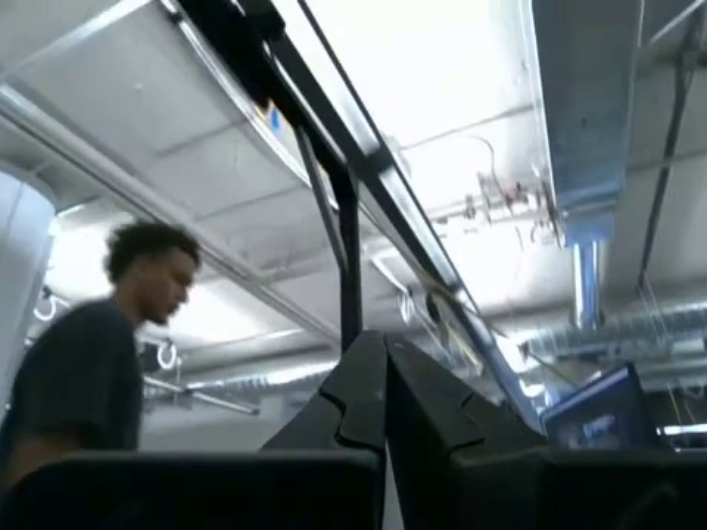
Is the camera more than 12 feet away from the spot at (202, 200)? no
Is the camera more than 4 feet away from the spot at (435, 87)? yes
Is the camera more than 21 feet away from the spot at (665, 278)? no
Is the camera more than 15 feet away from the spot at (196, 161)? no
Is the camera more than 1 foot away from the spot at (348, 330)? yes
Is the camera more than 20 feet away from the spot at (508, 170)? no
